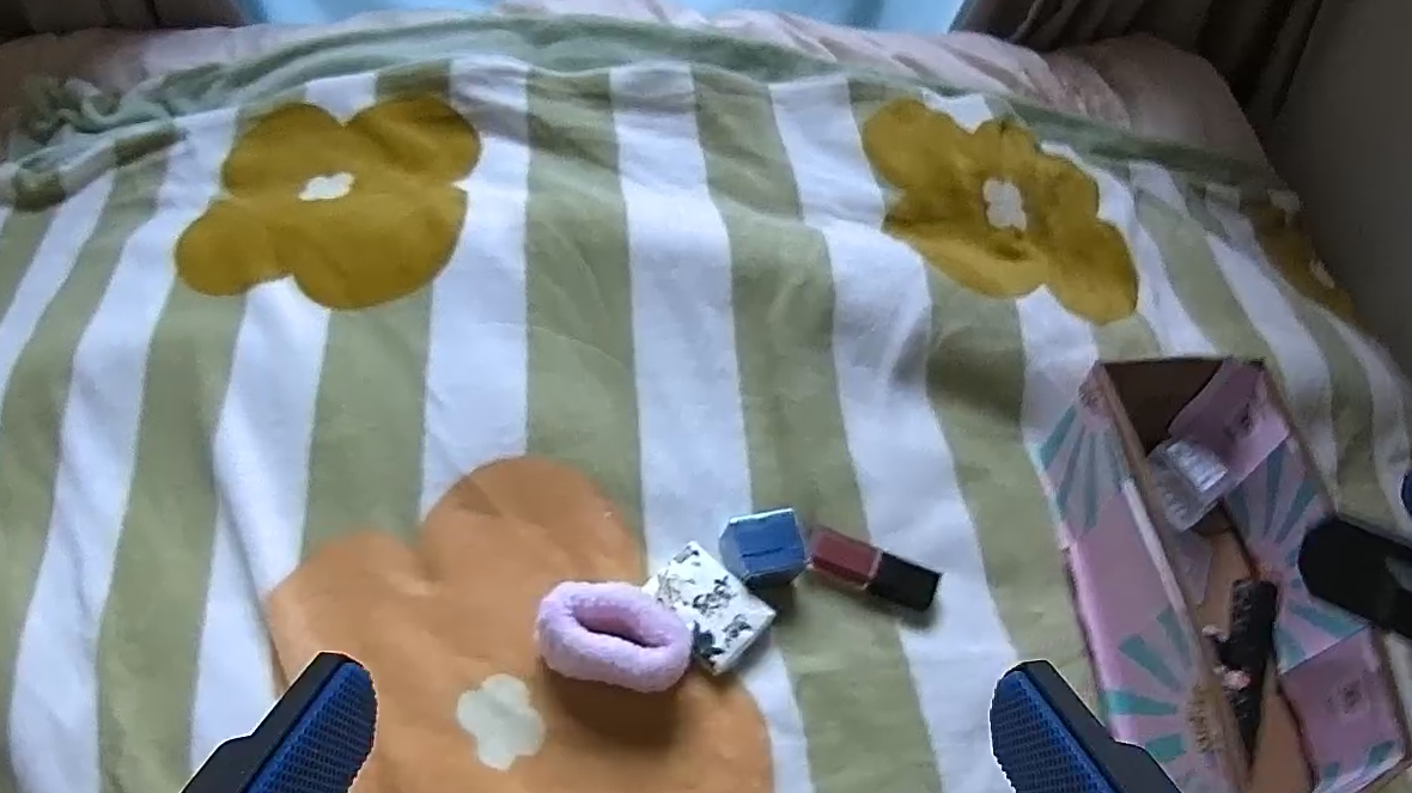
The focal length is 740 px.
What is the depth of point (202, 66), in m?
0.62
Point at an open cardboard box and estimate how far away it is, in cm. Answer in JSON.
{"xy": [1124, 560], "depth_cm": 39.2}
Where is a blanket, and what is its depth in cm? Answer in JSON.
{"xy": [565, 322], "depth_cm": 49.1}
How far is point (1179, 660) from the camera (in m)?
0.34
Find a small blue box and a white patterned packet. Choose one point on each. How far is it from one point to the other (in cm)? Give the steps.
Small blue box: at (764, 544), depth ≈ 40.7 cm
White patterned packet: at (713, 605), depth ≈ 39.1 cm
Offset across the image ≈ 4.2 cm
Depth offset = 40.7 − 39.1 = 1.6 cm
Distance = √(offset across the image² + depth offset²) = √(4.2² + 1.6²) = 4.5 cm
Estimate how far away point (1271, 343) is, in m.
0.52
